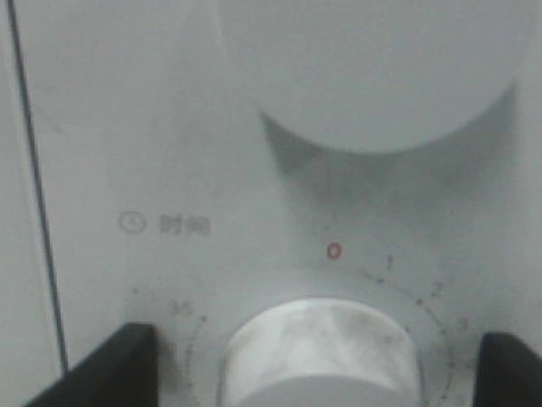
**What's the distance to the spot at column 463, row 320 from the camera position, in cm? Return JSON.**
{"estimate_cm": 11.9}

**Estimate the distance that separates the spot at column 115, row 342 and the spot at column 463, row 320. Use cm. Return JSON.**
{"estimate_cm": 5.8}

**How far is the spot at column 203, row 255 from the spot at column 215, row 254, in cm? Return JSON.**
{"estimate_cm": 0.2}

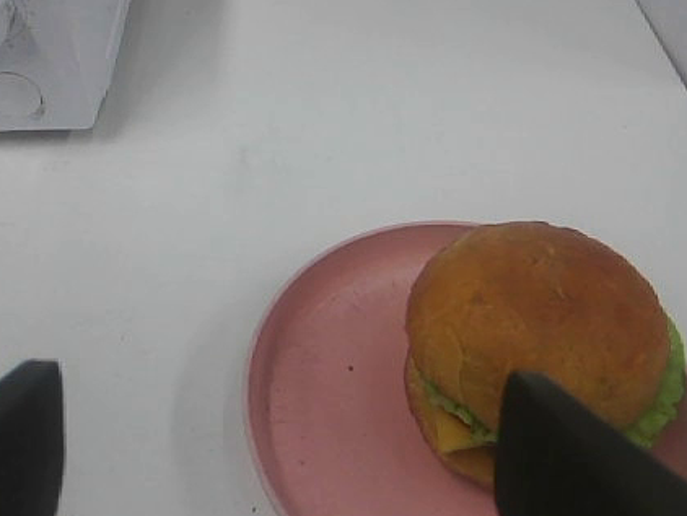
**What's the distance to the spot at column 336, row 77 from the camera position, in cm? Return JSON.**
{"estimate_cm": 56.6}

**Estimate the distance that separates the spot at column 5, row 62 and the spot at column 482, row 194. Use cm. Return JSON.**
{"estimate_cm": 29.5}

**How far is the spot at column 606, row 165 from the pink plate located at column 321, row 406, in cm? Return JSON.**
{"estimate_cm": 24.6}

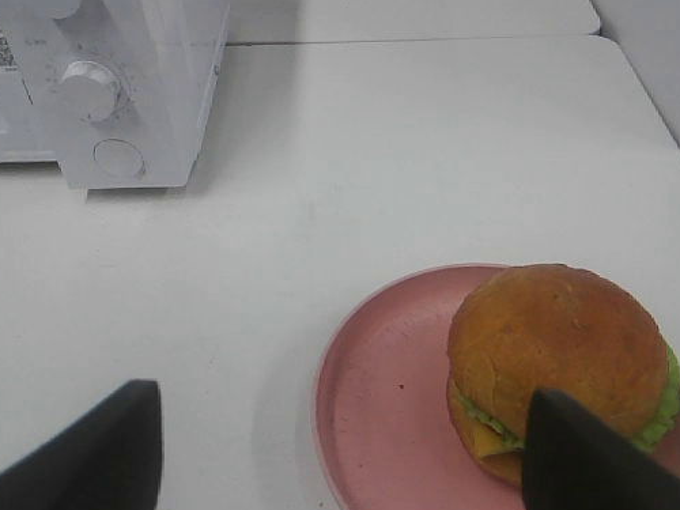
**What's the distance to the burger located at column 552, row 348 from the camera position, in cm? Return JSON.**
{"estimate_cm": 26.0}

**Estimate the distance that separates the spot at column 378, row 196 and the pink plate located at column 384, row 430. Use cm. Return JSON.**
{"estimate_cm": 20.8}

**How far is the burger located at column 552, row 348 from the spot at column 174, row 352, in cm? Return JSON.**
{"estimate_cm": 25.5}

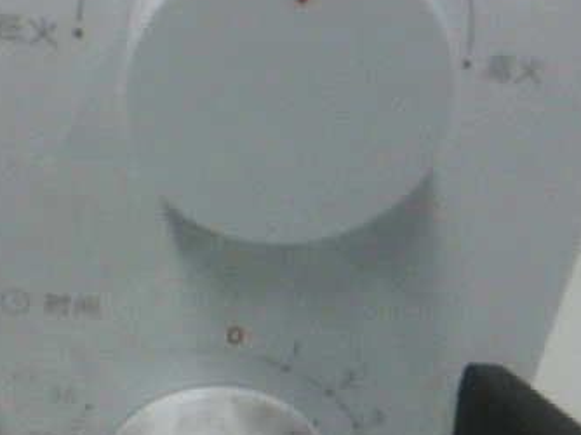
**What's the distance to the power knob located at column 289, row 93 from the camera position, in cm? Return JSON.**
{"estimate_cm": 9.4}

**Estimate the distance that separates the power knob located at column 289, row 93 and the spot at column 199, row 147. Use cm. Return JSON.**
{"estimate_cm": 1.2}

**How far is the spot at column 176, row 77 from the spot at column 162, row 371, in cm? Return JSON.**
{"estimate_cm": 5.5}

